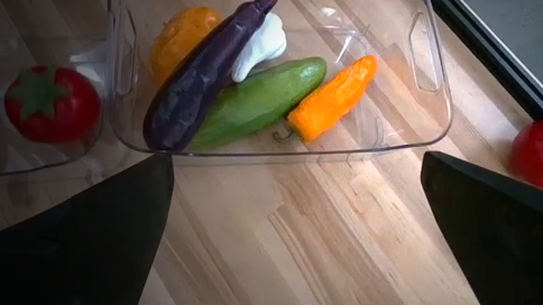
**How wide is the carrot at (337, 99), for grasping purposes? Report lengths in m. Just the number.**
0.037

